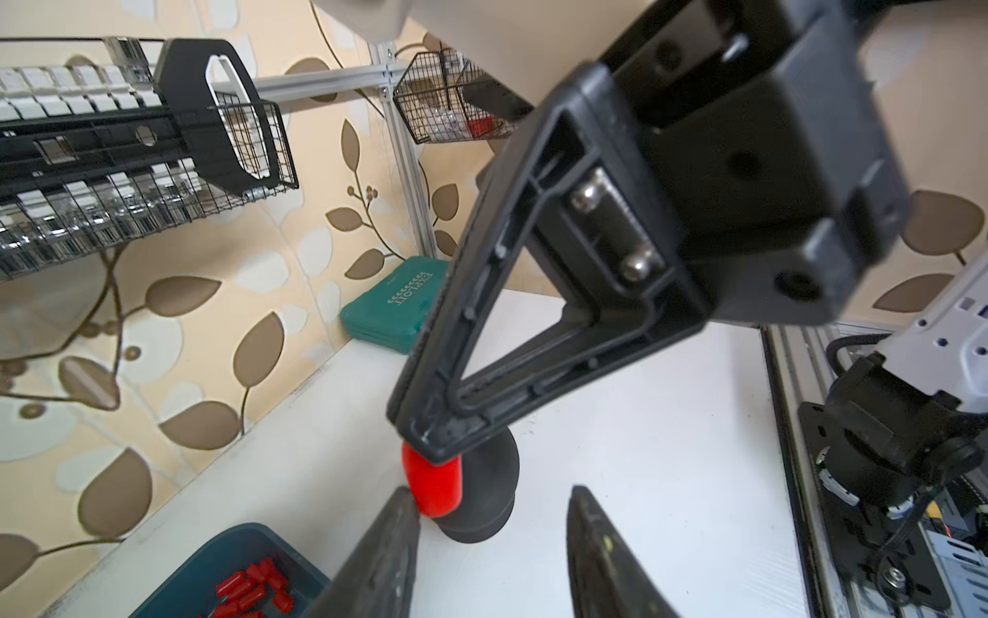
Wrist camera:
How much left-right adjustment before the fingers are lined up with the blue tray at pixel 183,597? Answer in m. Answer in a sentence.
The arm's lateral step to align the jaws with the blue tray at pixel 183,597 is 0.289 m to the left.
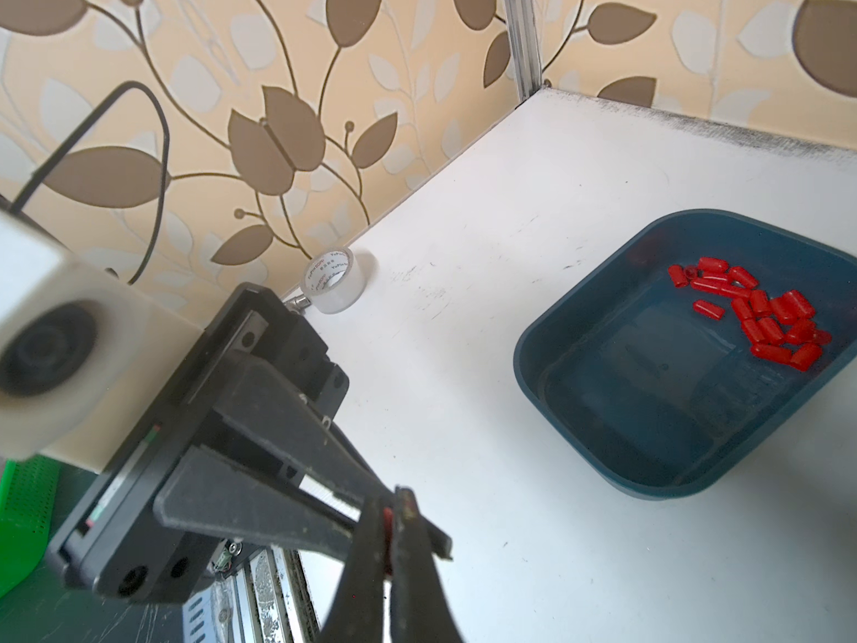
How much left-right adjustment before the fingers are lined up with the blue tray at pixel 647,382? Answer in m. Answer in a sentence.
The arm's lateral step to align the jaws with the blue tray at pixel 647,382 is 0.244 m to the right.
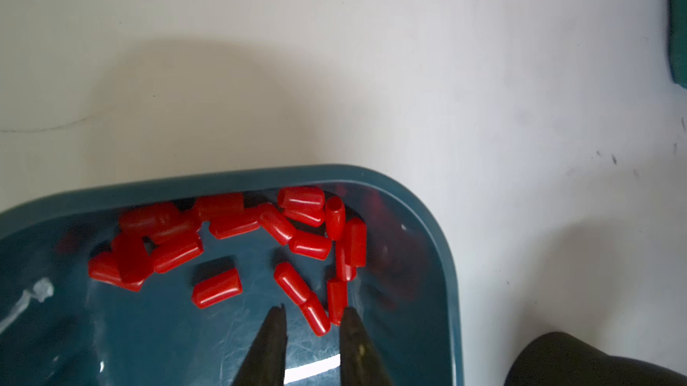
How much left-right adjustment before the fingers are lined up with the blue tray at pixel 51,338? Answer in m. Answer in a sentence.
The arm's lateral step to align the jaws with the blue tray at pixel 51,338 is 0.107 m to the left.
